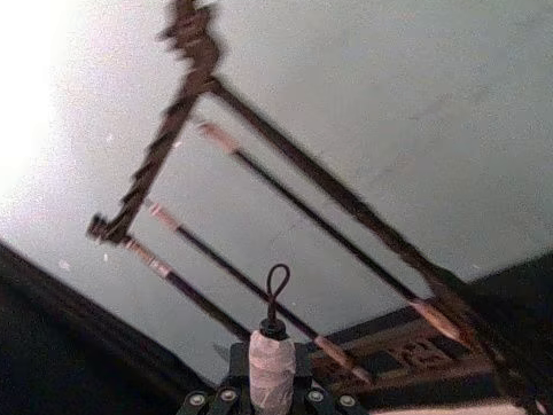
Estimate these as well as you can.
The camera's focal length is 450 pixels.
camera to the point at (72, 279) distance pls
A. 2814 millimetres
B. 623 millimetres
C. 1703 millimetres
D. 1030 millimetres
D
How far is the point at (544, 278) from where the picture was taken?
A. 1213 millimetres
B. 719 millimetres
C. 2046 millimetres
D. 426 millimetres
D
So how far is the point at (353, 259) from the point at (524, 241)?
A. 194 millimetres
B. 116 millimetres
A
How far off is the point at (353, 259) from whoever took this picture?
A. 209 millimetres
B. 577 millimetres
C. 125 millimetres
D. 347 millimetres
B
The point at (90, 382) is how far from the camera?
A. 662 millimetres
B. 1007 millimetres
B
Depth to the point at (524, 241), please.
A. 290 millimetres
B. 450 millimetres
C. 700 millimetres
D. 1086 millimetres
B
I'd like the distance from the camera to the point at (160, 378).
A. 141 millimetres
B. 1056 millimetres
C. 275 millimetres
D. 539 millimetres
B
